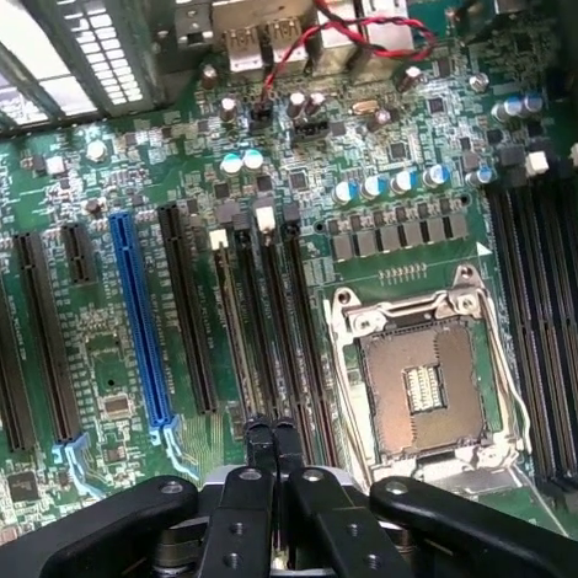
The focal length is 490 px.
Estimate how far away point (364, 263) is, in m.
0.212
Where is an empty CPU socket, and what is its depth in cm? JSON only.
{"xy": [418, 389], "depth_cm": 21.4}
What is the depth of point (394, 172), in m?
0.212
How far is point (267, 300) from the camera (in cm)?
21.0
